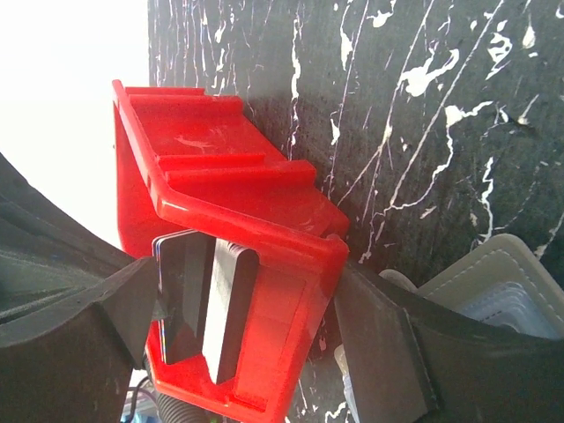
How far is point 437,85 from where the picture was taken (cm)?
About 12.3 cm from the camera.
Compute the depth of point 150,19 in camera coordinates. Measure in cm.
Around 46.5 cm.
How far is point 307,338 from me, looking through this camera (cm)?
Roughly 15.5 cm.
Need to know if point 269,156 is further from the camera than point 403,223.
Yes.
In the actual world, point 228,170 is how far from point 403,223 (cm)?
I get 7.1 cm.
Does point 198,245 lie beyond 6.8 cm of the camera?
Yes.
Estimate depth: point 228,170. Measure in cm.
It's 15.8 cm away.
